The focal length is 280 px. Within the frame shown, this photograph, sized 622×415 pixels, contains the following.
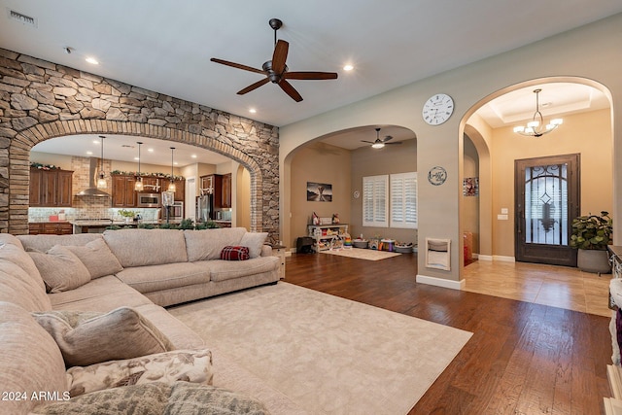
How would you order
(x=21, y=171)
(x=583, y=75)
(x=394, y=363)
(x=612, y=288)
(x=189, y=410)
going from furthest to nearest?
1. (x=21, y=171)
2. (x=583, y=75)
3. (x=394, y=363)
4. (x=612, y=288)
5. (x=189, y=410)

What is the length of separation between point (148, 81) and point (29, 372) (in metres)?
5.13

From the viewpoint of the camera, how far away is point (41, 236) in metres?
3.03

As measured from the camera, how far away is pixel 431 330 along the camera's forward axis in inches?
108

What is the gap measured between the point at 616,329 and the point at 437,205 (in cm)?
275

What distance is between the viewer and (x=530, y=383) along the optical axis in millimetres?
1948

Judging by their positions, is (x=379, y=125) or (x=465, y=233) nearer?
(x=379, y=125)

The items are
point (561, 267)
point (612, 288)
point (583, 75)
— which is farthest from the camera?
point (561, 267)

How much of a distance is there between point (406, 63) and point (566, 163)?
421 cm

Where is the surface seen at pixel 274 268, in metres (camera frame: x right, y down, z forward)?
(-0.56, 0.94, 4.28)

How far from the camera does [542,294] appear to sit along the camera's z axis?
384 centimetres

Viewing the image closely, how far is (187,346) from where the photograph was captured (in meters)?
1.52

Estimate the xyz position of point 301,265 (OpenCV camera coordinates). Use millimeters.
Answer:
(-195, 1230, 5863)

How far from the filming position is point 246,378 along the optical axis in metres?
1.29

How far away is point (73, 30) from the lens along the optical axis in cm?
331

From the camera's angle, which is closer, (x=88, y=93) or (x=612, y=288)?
(x=612, y=288)

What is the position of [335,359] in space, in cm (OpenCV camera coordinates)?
(20, 122, 223)

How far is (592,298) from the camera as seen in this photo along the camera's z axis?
144 inches

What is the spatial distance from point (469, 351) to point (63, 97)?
6.01m

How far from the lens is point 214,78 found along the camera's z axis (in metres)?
4.45

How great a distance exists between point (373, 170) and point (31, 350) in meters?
8.71

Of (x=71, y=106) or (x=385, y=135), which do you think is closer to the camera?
(x=71, y=106)

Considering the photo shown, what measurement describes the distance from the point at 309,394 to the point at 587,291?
454cm
